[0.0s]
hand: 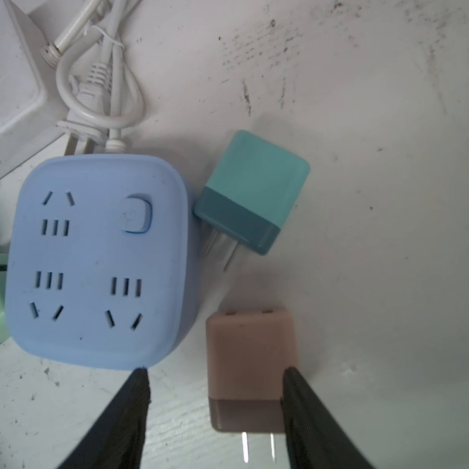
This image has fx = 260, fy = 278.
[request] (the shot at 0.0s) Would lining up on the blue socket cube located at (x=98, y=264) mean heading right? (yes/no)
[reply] No
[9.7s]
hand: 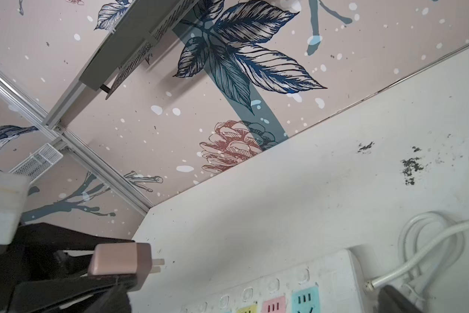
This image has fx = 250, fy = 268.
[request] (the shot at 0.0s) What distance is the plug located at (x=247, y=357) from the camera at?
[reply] Around 11.3cm
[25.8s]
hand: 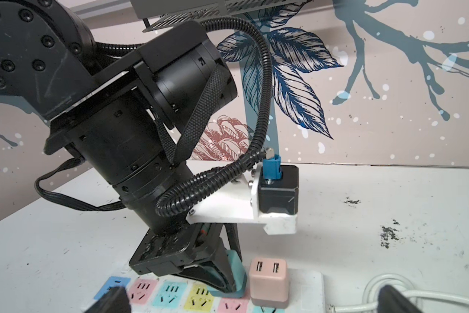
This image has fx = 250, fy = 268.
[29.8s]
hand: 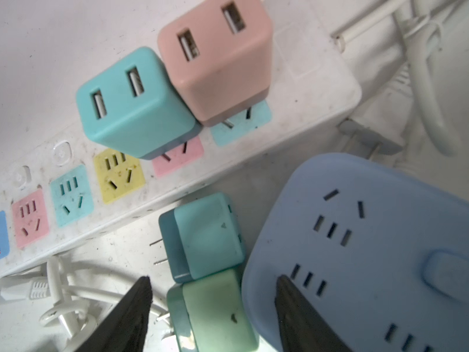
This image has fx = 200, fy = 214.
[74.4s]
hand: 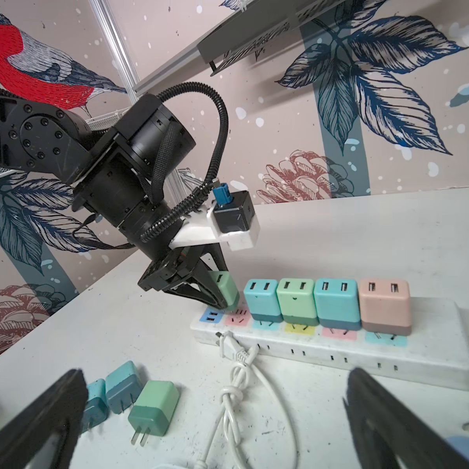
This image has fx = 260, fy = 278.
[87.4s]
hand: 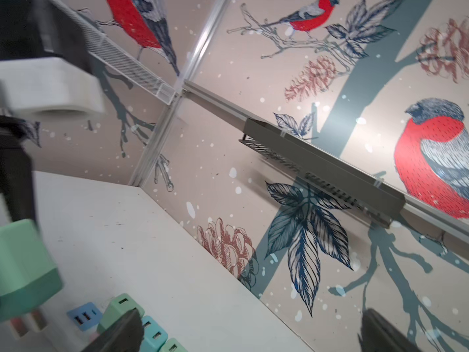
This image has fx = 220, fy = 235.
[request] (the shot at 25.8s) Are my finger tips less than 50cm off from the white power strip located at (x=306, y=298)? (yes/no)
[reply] Yes
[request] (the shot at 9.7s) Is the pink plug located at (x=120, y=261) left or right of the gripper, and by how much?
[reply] Left: 11.0cm
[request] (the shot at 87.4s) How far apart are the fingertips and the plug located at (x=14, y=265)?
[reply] Around 12.7cm
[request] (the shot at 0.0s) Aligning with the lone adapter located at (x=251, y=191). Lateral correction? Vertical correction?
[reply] Right: 1.8cm / up: 4.8cm
